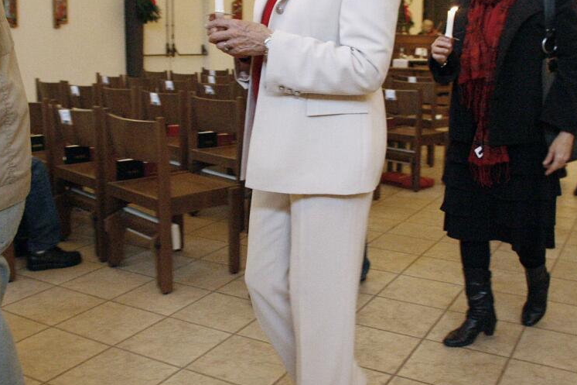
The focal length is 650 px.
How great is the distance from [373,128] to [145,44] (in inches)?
328

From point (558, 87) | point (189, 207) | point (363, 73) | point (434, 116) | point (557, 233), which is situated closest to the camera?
point (363, 73)

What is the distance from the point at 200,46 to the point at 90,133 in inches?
295

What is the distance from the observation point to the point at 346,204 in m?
1.46

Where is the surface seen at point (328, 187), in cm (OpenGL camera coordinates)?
(9, 1, -141)

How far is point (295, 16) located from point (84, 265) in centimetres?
232

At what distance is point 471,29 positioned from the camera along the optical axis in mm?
2259

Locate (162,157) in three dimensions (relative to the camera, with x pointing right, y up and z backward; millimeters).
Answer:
(-547, 154, -2798)

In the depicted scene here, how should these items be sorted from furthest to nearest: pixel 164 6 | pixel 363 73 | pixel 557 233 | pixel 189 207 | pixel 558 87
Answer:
pixel 164 6
pixel 557 233
pixel 189 207
pixel 558 87
pixel 363 73

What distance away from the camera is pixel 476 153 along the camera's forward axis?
227 centimetres

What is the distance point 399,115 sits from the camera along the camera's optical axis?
15.7 ft

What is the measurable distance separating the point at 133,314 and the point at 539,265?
5.32 feet

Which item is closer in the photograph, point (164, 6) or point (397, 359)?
point (397, 359)

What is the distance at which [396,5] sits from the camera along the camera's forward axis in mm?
1376

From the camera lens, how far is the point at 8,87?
3.75 ft

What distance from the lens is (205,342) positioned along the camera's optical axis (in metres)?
2.45

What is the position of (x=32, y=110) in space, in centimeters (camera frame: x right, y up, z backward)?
(-146, 47, -364)

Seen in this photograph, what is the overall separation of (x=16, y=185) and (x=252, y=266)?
0.62m

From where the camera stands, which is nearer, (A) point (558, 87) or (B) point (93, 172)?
(A) point (558, 87)

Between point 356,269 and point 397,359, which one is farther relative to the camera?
point 397,359

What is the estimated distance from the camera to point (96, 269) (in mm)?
3245

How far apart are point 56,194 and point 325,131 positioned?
257 cm

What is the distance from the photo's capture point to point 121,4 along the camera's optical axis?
8.80 m
